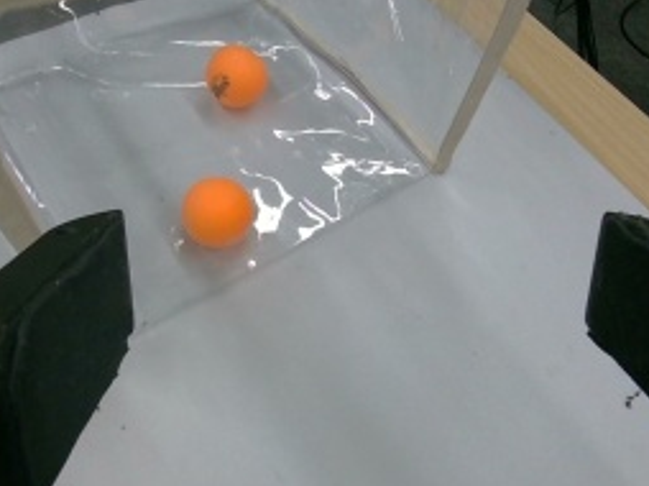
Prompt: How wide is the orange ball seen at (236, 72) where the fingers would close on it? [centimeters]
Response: 4.0 centimeters

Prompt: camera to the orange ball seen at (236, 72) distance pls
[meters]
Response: 0.364 meters

